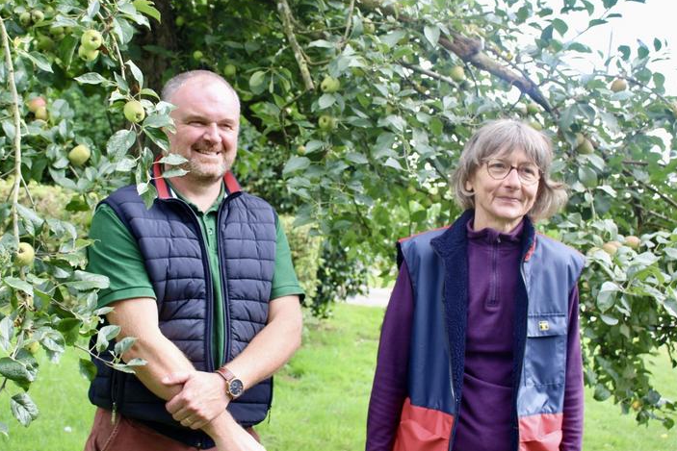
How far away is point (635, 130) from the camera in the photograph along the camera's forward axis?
2.90 meters

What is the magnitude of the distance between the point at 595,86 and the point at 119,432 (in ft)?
5.86

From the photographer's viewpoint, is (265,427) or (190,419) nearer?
(190,419)

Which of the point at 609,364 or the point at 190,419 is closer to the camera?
the point at 190,419

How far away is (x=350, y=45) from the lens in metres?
2.54

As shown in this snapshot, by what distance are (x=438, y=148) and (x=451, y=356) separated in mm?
966

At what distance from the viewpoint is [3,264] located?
54.8 inches

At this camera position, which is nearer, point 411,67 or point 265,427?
point 411,67

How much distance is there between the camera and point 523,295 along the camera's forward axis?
1.93 meters

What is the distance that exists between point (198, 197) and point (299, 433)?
3266 mm

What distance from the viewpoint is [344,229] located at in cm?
297

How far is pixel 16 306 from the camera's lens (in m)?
1.40

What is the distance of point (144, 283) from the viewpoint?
1.90 metres

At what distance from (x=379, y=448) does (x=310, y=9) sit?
1916 millimetres

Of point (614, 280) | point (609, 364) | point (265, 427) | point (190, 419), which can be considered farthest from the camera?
point (265, 427)

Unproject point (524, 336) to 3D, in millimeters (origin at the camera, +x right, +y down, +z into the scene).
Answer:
(443, 264, 1897)

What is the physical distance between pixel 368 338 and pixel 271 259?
6434 mm

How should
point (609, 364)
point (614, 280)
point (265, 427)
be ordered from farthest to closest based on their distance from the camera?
1. point (265, 427)
2. point (609, 364)
3. point (614, 280)

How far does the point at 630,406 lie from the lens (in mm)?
2880

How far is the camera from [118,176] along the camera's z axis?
2379 mm

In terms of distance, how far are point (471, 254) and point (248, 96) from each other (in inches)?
67.6

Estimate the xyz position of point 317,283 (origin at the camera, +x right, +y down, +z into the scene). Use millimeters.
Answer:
(-199, 542, 7434)

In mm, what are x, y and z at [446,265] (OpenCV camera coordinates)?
(270, 101, 1992)
